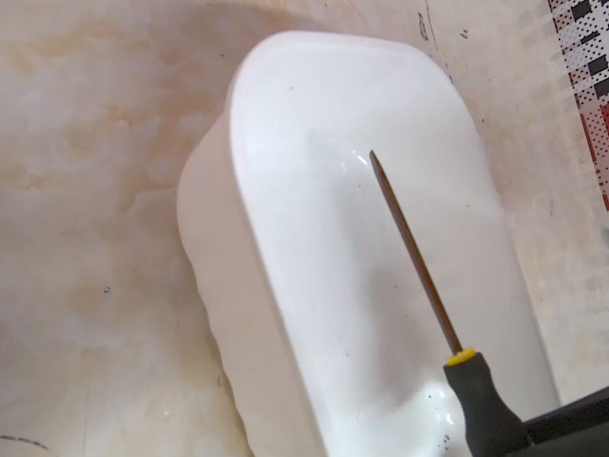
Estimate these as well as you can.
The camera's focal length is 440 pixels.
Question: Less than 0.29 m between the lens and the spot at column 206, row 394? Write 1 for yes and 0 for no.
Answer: 1

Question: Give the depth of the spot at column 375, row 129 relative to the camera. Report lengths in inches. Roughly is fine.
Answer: Estimated at 10 in.

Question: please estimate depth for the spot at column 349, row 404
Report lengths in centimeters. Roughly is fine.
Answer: Close to 22 cm.

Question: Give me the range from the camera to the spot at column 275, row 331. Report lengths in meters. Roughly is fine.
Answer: The depth is 0.13 m.

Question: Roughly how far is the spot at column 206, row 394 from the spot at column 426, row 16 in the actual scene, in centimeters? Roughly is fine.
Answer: Somewhere around 36 cm.

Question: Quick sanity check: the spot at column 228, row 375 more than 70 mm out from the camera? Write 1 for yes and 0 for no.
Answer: 1

